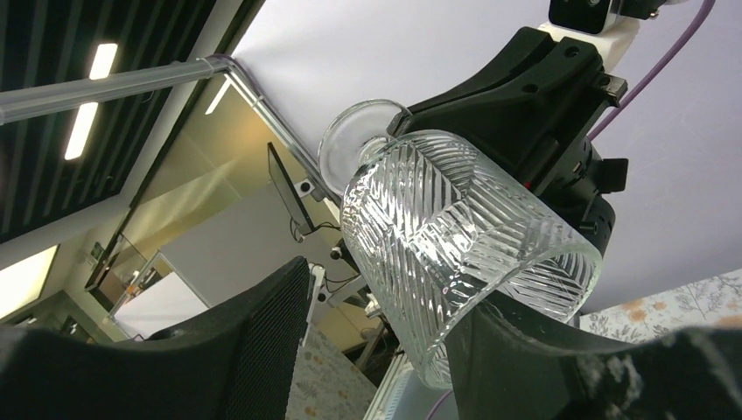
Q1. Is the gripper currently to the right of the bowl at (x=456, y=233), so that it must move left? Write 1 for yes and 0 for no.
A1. 0

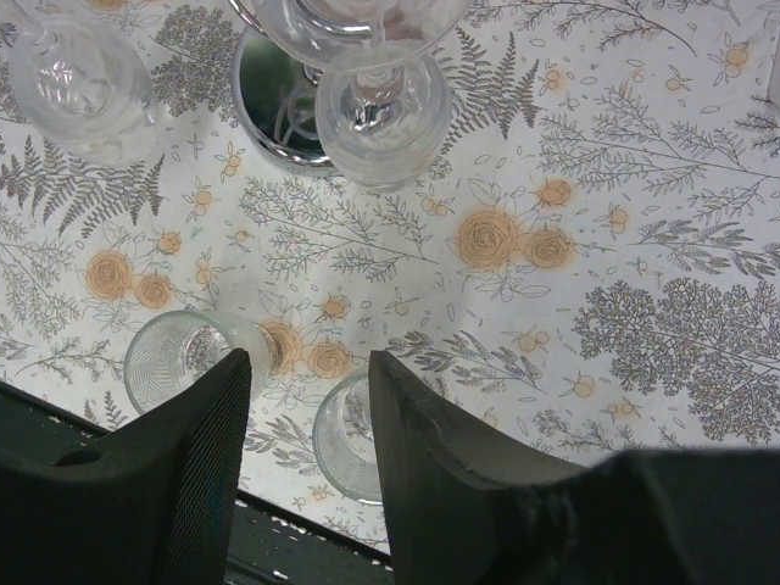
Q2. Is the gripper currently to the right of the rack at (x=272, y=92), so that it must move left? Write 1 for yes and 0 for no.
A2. 1

